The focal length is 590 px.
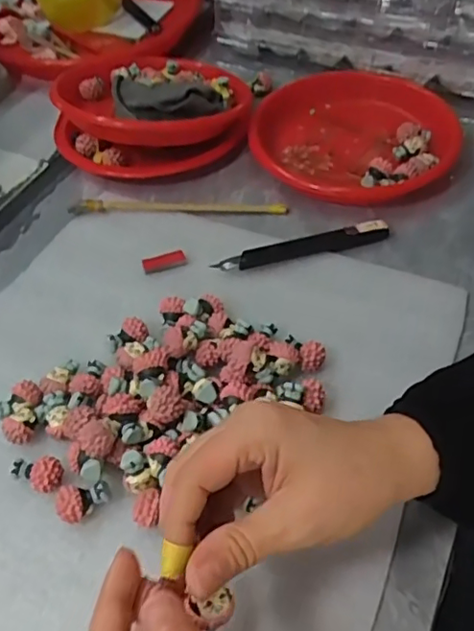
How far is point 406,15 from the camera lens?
0.553 meters

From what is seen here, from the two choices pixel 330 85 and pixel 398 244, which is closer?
pixel 398 244

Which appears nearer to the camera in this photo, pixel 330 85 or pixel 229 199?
pixel 229 199

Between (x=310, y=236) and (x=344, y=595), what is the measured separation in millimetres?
258

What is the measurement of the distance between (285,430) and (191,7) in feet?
2.199

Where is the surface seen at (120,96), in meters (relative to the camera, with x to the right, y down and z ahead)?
(-0.102, -0.192, 0.513)

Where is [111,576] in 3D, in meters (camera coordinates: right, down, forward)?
(-0.051, 0.107, 0.239)

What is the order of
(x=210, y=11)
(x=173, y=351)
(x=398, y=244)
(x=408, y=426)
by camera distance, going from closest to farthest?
(x=408, y=426)
(x=173, y=351)
(x=398, y=244)
(x=210, y=11)

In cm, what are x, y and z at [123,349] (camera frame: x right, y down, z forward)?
(-7.4, 2.2, 38.2)

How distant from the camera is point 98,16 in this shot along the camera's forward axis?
69.8 centimetres

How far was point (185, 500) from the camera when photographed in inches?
9.54

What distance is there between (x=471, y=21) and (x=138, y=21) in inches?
15.17

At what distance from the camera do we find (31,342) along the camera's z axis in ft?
1.356

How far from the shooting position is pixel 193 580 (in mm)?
227

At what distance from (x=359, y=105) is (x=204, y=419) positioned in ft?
1.262

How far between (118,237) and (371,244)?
201 mm

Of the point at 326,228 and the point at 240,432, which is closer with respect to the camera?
the point at 240,432

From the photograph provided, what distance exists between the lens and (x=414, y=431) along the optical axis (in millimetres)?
271

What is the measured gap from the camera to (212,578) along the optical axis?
229 mm

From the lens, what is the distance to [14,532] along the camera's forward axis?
1.081ft

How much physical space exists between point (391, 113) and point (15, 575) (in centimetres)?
50.2

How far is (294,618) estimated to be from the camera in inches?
11.83

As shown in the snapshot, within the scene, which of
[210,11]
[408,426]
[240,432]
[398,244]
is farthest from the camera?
[210,11]
